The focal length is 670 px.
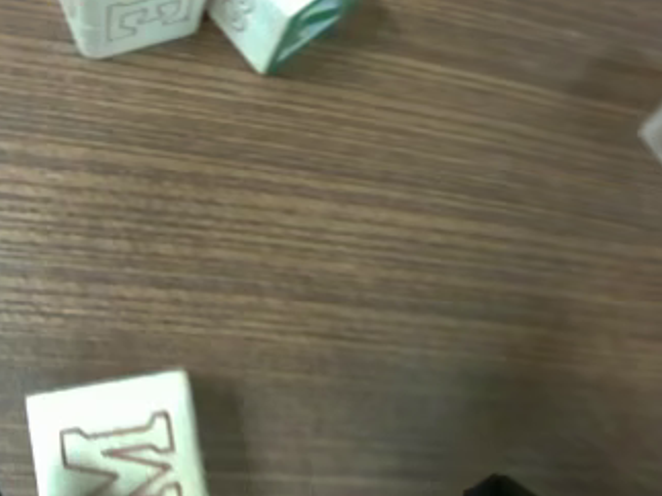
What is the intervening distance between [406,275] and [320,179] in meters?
0.033

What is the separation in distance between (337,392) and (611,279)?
8.7 cm

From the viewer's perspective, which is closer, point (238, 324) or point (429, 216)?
point (238, 324)

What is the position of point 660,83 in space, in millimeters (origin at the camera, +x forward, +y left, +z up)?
(218, -99, 50)

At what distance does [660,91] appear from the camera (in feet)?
0.711

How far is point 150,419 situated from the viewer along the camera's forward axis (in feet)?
0.388

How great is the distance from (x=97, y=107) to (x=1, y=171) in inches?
1.09

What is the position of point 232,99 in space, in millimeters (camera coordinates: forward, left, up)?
(170, 25, 38)

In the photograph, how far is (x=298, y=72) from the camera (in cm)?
17.8

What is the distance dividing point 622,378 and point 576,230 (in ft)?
0.137

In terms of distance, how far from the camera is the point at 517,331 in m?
0.183

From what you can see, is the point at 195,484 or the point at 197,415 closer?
the point at 195,484

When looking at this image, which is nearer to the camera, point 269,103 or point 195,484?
point 195,484

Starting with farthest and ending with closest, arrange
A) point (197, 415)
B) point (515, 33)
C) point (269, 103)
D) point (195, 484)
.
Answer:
point (515, 33)
point (269, 103)
point (197, 415)
point (195, 484)

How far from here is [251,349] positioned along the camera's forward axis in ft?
0.517

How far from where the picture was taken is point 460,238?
0.183 metres

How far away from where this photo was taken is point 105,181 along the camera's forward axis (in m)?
0.155

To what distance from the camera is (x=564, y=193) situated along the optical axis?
197mm

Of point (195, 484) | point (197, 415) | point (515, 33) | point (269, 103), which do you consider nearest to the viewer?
point (195, 484)

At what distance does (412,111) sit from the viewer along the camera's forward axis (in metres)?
0.187

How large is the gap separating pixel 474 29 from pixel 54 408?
15.4cm

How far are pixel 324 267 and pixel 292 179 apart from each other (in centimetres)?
2.4

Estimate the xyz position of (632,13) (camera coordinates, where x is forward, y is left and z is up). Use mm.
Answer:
(220, -91, 72)
